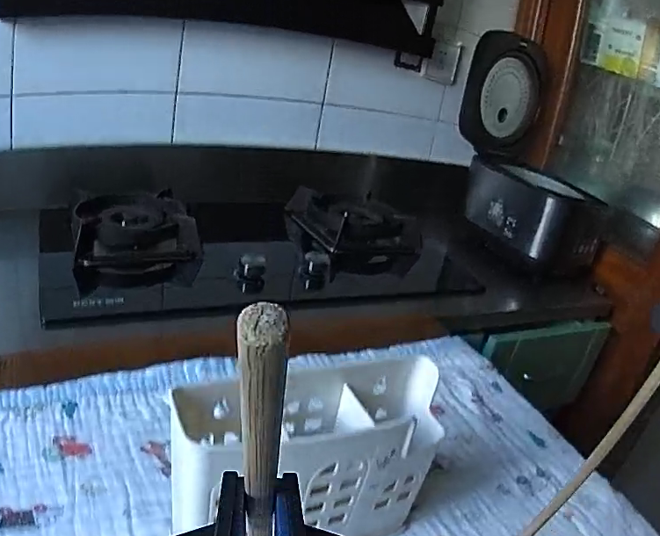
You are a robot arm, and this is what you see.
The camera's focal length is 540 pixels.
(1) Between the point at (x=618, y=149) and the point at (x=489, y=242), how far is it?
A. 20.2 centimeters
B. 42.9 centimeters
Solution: B
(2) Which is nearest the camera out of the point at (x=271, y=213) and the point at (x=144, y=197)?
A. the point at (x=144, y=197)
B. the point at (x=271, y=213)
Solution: A
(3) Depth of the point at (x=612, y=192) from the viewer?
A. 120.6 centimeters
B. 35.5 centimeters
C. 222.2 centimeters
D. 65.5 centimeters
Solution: A
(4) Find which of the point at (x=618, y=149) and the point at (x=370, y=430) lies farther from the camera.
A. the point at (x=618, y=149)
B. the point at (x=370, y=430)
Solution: A
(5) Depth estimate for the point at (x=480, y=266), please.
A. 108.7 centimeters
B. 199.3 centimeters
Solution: A
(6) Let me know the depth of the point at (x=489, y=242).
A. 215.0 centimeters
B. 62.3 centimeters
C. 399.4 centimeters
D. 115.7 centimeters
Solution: D
